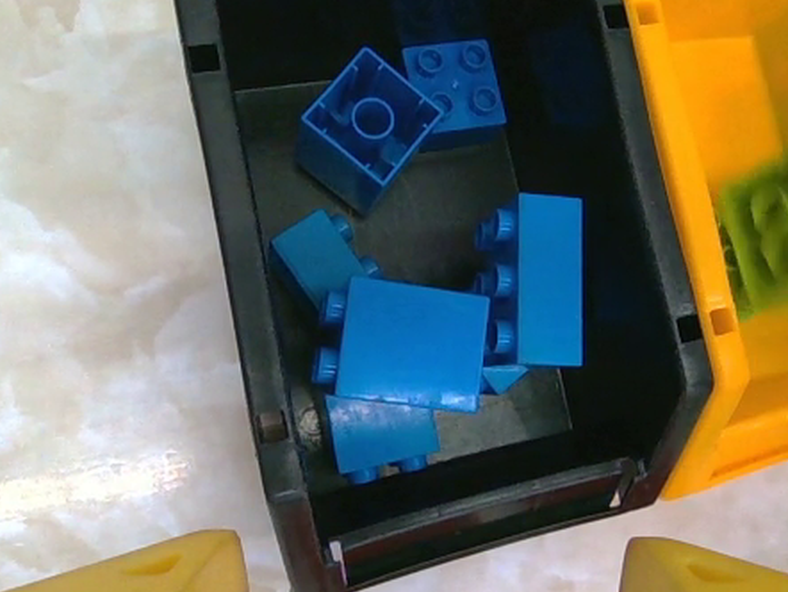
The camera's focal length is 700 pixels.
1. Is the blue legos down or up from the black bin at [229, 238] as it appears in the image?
down
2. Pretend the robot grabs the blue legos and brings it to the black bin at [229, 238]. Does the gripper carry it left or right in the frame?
left
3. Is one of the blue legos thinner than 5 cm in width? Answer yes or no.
Yes.
